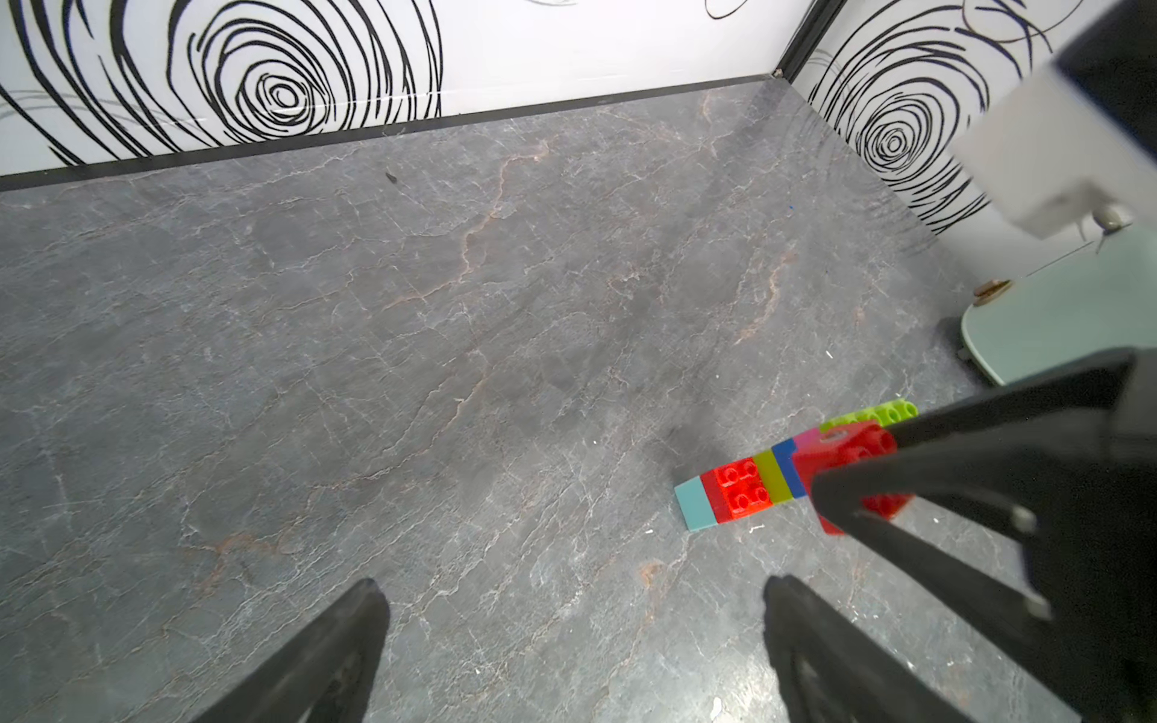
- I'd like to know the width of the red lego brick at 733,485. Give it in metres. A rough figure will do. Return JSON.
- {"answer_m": 0.04}
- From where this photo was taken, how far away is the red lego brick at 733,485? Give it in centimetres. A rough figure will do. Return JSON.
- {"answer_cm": 26}
